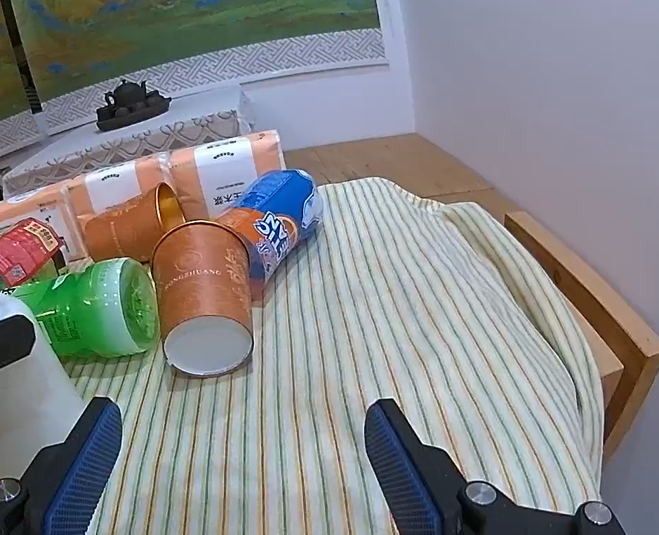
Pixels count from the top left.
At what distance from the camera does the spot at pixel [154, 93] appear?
I'd estimate 1.251 m.
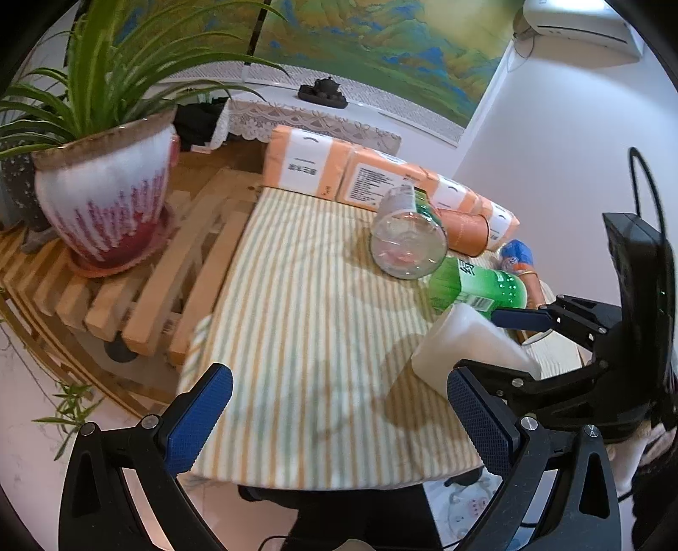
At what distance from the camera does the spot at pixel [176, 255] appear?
I'd estimate 0.245 m.
